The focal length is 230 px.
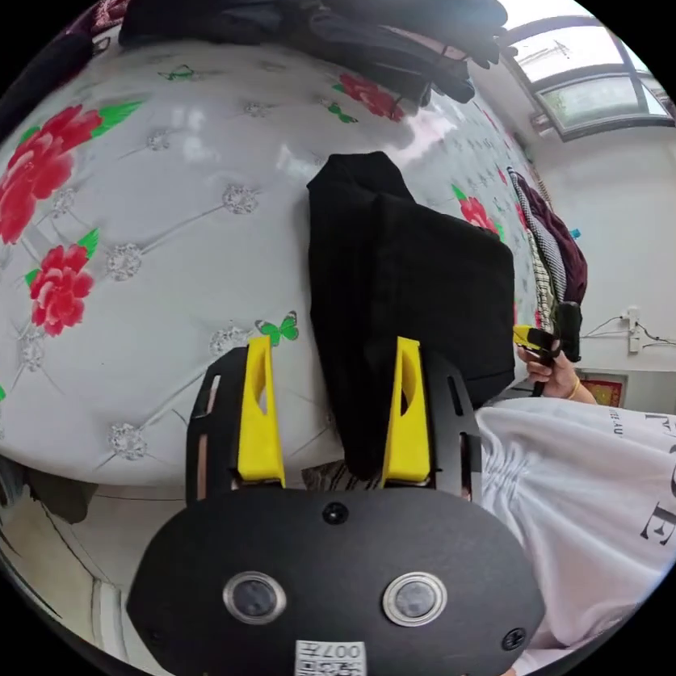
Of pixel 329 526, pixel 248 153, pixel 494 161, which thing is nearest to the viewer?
pixel 329 526

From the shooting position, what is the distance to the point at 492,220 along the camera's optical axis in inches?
17.83

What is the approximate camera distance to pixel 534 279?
2.105 feet

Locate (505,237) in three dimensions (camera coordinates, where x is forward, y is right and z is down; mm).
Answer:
(492, 465, -278)

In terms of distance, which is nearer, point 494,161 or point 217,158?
point 217,158

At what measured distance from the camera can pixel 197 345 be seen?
0.16 metres

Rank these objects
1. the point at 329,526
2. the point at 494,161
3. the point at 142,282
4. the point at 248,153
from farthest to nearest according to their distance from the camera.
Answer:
the point at 494,161 → the point at 248,153 → the point at 142,282 → the point at 329,526

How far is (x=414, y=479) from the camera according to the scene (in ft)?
0.20

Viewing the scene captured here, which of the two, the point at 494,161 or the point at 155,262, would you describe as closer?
the point at 155,262

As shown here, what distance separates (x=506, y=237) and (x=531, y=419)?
53.4 cm

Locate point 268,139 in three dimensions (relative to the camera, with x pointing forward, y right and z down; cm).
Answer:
(19.0, -7.9, -22.3)

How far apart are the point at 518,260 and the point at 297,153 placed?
0.69 metres

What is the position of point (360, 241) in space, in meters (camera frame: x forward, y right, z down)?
(0.186, 0.019, -0.084)

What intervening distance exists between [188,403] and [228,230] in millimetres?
149

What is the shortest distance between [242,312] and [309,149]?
0.21 meters

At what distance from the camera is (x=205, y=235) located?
164mm

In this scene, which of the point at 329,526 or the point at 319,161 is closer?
the point at 329,526

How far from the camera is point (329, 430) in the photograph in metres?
0.22

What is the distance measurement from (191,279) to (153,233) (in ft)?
0.18

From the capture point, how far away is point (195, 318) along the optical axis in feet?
0.53

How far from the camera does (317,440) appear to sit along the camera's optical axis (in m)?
0.21

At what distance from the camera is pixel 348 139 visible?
244 mm
